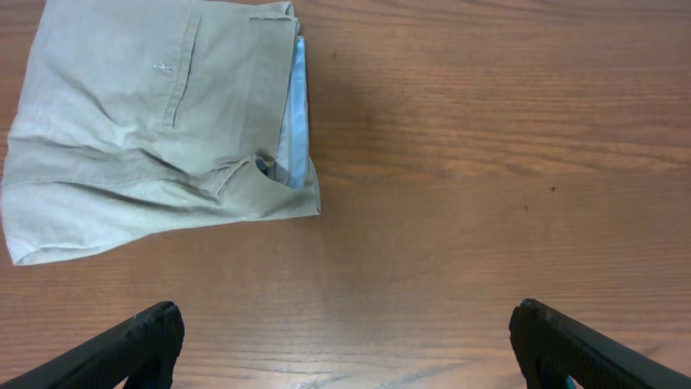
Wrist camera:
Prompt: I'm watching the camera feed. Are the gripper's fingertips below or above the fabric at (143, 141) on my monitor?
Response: In the picture, the gripper's fingertips are below the fabric at (143, 141).

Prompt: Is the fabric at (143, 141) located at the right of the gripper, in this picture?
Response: no

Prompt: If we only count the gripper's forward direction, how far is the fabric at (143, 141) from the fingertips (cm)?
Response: Around 26.0 centimetres to go.

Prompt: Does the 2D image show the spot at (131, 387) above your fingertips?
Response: No.

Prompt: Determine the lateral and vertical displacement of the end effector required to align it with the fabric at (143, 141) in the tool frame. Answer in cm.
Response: You'd move 20.2 centimetres left and 3.1 centimetres down.

